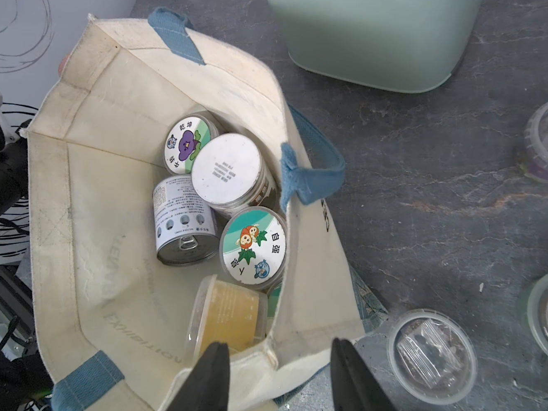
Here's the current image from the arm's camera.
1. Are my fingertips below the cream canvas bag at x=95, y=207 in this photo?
yes
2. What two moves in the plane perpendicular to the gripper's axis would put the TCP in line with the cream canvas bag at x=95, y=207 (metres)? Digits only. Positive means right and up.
[-0.194, -0.051]
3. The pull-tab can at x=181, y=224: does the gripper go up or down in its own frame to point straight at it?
down
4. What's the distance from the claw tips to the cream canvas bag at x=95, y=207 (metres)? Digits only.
0.277
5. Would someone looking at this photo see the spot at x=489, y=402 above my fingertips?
no
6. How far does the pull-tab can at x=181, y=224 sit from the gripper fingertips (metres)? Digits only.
0.241
